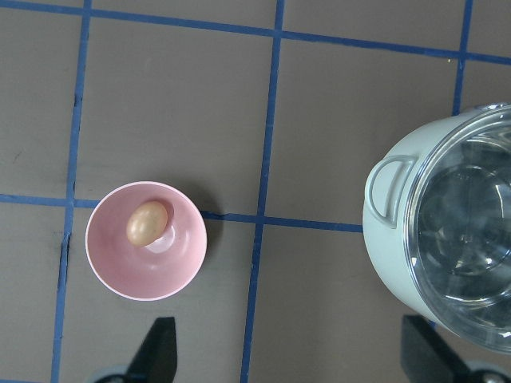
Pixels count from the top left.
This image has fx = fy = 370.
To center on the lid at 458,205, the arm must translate right.
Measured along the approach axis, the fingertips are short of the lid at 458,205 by 11 inches.
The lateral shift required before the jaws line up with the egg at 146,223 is 6 inches to the left.
